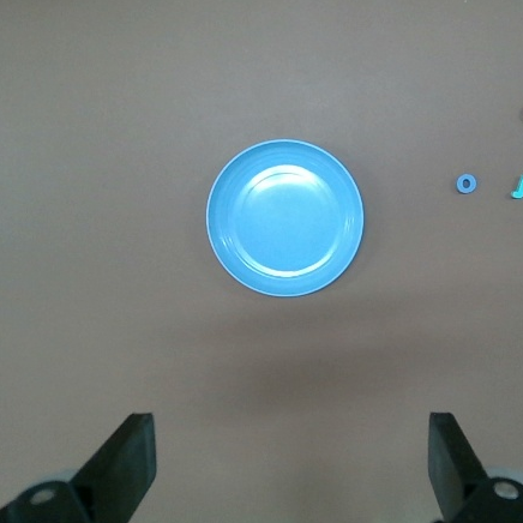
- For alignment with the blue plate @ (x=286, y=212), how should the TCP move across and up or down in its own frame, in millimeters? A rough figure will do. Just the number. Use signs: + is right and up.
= (-38, 68)
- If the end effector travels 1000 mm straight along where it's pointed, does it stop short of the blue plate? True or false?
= false
